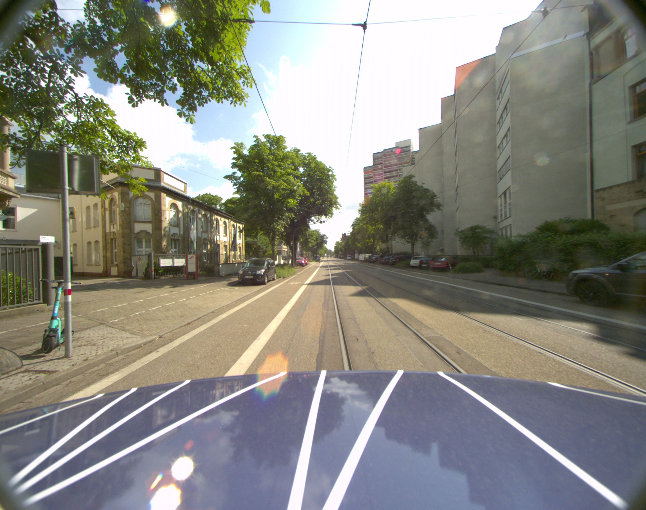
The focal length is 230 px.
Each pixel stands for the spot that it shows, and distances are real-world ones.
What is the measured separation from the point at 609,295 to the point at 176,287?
17423 millimetres

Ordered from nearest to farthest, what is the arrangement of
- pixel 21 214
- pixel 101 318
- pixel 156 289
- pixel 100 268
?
1. pixel 101 318
2. pixel 156 289
3. pixel 100 268
4. pixel 21 214

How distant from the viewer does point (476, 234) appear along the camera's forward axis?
2525 cm

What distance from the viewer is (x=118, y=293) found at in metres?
10.8

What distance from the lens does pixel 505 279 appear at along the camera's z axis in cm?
1330

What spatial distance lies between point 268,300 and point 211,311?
2.26 meters

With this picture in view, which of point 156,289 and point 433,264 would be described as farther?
point 433,264

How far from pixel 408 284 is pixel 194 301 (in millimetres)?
10399

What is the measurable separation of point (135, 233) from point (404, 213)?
28.7m

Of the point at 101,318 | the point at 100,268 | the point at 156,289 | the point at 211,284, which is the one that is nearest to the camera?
the point at 101,318

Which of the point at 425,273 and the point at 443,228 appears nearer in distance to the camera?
the point at 425,273

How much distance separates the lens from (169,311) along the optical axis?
7597 millimetres

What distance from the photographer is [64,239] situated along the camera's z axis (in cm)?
2631

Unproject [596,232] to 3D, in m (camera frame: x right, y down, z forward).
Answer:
(13.90, -1.28, 11.60)

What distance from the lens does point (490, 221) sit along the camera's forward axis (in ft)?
91.7

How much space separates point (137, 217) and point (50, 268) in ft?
48.7

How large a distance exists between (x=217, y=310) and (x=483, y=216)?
1258 inches

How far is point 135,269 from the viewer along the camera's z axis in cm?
1742

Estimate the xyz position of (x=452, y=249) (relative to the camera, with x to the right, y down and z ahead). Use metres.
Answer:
(19.61, -1.22, 34.62)

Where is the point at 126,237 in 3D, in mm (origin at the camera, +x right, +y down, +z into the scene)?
(-16393, -1626, 18773)

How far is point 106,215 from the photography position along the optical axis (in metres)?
20.4

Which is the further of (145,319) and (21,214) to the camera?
(21,214)

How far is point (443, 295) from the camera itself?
9063 mm
